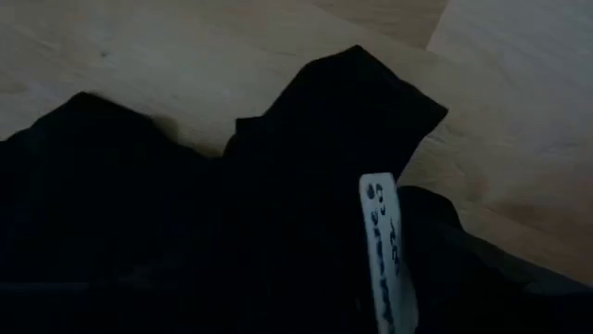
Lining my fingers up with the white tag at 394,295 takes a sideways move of 0.8 in right.
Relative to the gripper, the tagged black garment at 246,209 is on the left.
